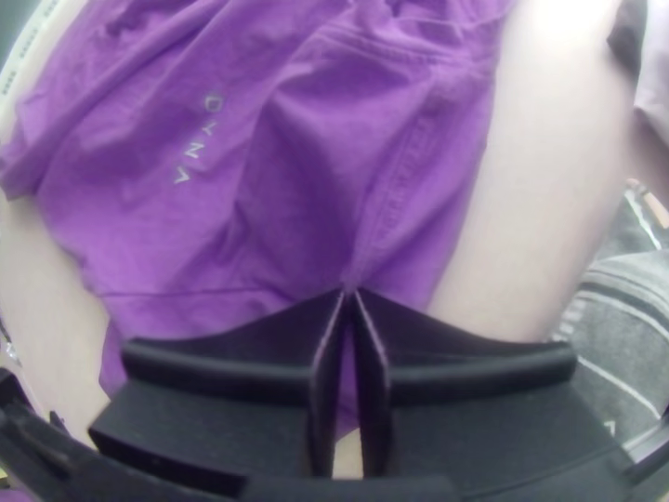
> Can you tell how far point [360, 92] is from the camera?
about 11.3 centimeters
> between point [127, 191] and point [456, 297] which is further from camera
point [127, 191]
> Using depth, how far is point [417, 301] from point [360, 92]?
about 8.4 centimeters
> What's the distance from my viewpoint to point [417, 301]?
about 11.7 centimeters
